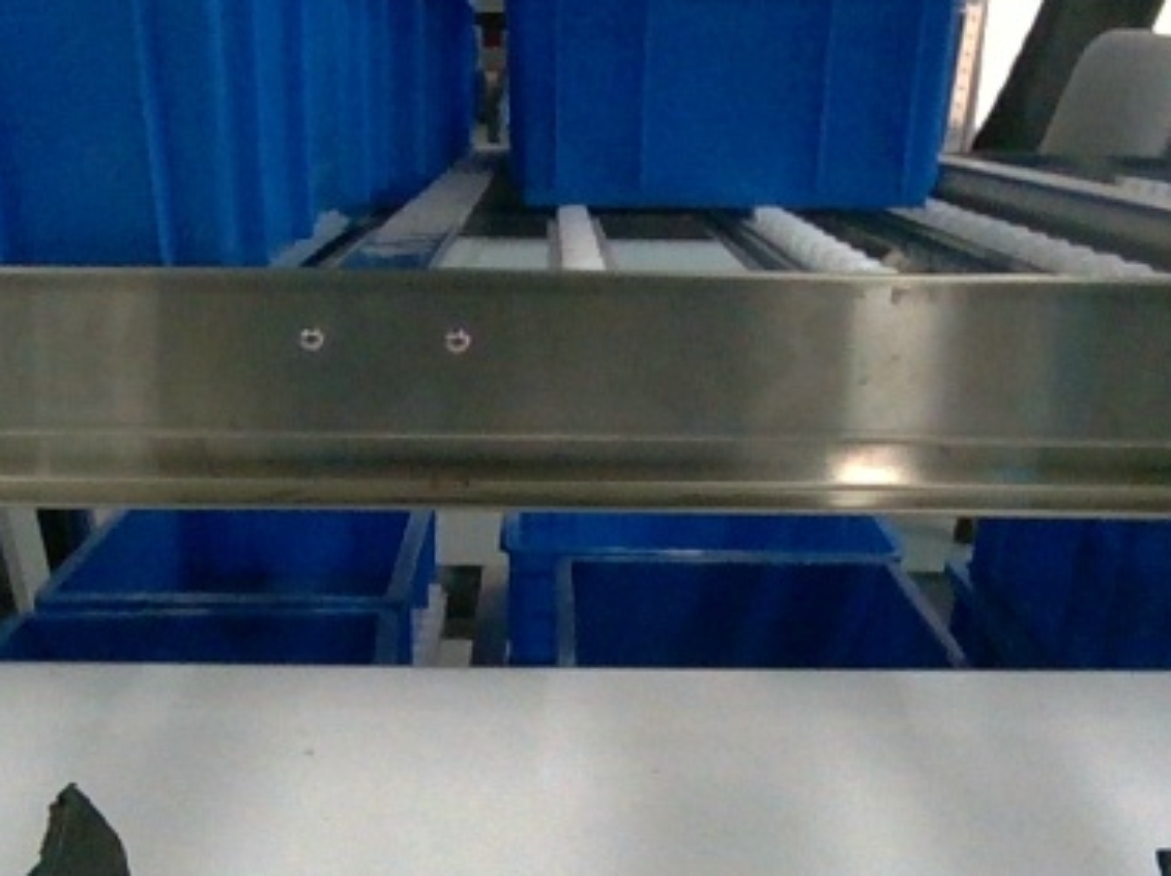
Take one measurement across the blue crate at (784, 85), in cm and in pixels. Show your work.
Real span ~ 32.0 cm
Endpoints: (510, 85), (952, 85)
Span in the image = 952 - 510 = 442 px
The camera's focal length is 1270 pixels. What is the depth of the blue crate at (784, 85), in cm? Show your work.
Distance = focal length * real span / span in the image = 1270 * 32.0 / 442 = 91.9 cm
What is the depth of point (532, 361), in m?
0.516
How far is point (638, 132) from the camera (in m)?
0.930
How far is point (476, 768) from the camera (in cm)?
53.1
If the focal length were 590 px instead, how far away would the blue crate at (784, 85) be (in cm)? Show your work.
Distance = focal length * real span / span in the image = 590 * 32.0 / 442 = 42.7 cm
